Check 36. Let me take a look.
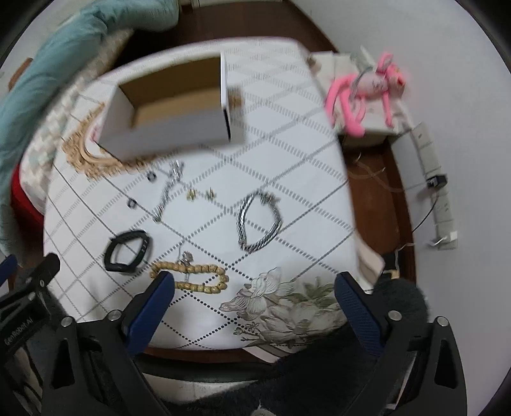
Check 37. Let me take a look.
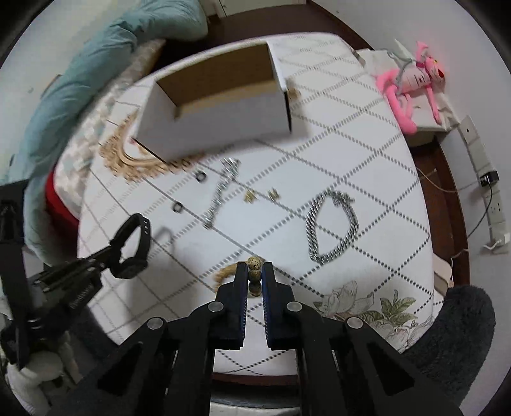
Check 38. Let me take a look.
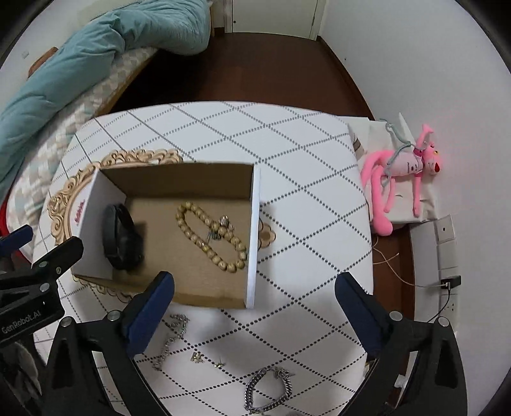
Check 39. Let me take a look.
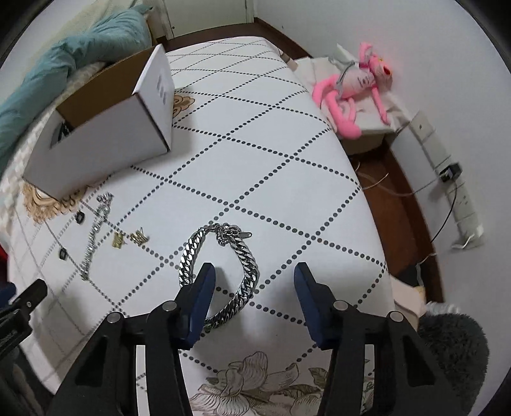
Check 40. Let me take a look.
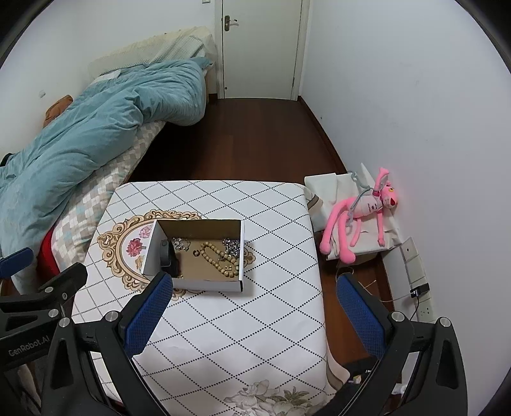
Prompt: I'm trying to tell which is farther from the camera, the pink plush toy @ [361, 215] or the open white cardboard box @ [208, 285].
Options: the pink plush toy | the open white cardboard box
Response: the pink plush toy

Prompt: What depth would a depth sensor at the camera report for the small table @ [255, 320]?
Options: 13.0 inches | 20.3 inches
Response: 13.0 inches

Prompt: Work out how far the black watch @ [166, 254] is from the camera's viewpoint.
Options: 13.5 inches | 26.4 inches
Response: 13.5 inches

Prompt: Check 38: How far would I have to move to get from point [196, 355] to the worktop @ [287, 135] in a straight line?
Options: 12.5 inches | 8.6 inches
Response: 12.5 inches

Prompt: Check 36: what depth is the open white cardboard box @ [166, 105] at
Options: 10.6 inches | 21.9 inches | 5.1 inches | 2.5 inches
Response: 10.6 inches

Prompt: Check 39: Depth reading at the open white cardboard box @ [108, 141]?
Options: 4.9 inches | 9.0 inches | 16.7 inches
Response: 4.9 inches

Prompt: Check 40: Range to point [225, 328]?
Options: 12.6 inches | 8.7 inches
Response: 12.6 inches

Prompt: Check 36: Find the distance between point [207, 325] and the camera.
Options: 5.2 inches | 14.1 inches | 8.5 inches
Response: 8.5 inches

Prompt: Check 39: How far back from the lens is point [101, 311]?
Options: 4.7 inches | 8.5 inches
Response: 4.7 inches

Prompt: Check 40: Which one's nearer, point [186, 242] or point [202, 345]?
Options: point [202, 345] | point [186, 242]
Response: point [202, 345]

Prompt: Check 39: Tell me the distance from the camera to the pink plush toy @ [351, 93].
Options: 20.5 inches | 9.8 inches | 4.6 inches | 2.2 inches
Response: 20.5 inches

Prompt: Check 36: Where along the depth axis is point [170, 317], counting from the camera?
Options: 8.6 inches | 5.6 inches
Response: 8.6 inches

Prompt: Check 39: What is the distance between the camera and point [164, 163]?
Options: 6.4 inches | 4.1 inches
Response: 6.4 inches

